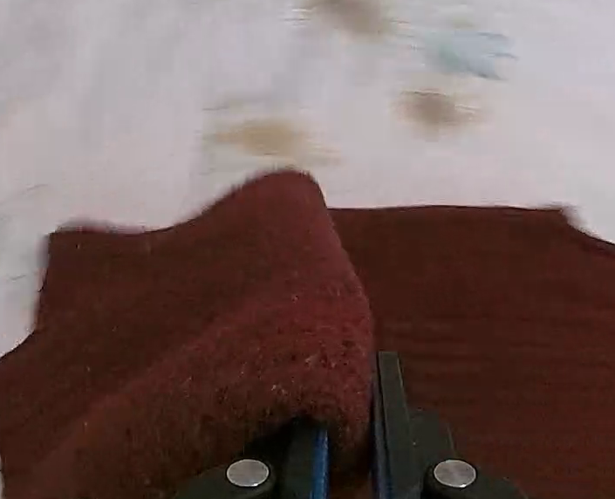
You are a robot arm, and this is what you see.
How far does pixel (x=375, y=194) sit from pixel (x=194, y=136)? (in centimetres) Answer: 13.2 cm.
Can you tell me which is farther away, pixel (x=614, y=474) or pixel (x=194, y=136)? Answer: Pixel (x=194, y=136).
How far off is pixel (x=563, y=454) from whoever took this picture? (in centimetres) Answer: 26.3 cm.
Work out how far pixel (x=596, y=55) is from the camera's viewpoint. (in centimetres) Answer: 47.1 cm.
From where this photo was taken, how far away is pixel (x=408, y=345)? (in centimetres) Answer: 29.0 cm.
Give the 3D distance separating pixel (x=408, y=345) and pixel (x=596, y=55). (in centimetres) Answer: 39.6 cm.
